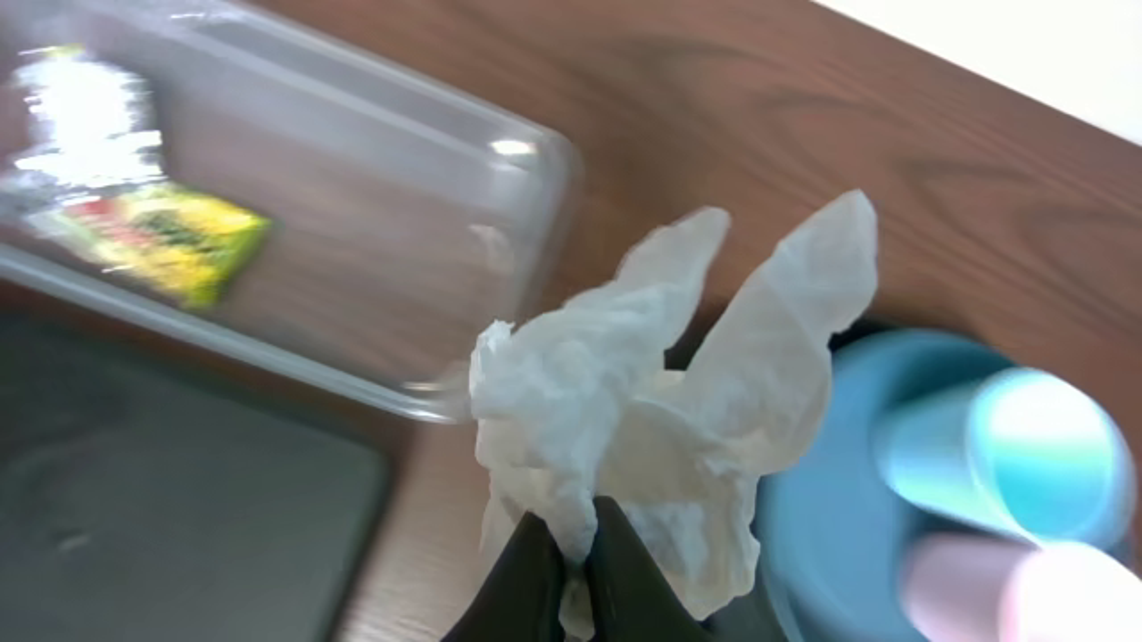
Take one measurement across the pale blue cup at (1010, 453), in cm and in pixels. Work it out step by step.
True size ≈ 7.7 cm
Opposite edges: (988, 528), (1036, 372)
Apparent size = √((1036 − 988)² + (528 − 372)²) = 163 px
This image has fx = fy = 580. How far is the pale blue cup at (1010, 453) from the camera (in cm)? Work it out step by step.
Depth = focal length × true size ÷ apparent size = 580 × 7.7 ÷ 163 = 27.4 cm
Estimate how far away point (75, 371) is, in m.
0.288
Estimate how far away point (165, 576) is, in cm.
27.3
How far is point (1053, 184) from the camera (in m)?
0.413
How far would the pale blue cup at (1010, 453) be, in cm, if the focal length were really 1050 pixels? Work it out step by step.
Depth = focal length × true size ÷ apparent size = 1050 × 7.7 ÷ 163 = 49.6 cm
